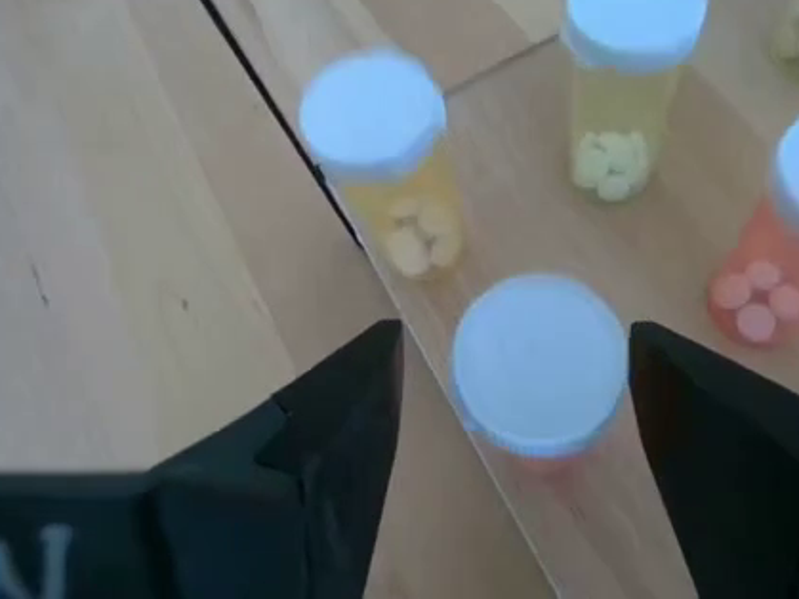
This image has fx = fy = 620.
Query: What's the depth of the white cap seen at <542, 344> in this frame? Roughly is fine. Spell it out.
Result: nine centimetres
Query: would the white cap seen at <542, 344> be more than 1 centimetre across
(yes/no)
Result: yes
